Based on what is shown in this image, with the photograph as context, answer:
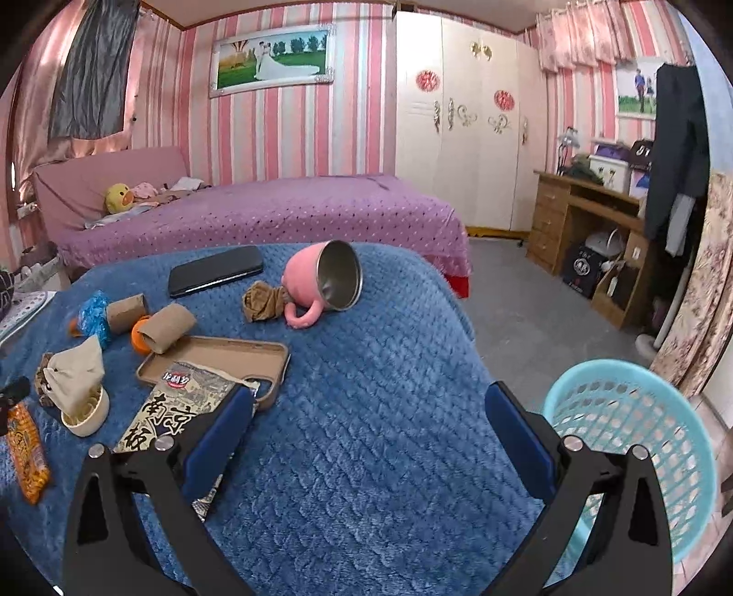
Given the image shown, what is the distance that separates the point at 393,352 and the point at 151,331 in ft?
0.773

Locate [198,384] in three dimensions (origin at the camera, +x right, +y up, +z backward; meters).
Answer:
(-0.130, -0.064, -0.182)

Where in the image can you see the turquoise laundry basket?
(641, 439)

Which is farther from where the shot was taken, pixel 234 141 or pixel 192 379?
pixel 234 141

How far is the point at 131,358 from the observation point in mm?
218

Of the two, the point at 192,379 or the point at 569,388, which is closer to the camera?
the point at 192,379

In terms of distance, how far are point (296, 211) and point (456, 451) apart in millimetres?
970

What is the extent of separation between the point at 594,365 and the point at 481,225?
8.229 feet

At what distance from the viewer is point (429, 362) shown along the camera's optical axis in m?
0.239

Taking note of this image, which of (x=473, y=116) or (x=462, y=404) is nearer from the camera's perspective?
(x=462, y=404)

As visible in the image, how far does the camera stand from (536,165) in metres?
2.178

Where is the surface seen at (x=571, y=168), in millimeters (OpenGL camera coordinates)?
(1481, 955, -1478)

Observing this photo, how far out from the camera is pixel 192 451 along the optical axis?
0.200 ft

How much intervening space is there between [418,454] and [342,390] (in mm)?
79

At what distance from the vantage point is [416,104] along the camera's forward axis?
189.4 cm

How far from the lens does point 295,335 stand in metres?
0.271

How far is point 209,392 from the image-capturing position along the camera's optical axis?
178 mm

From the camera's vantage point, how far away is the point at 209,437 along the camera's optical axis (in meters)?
0.070
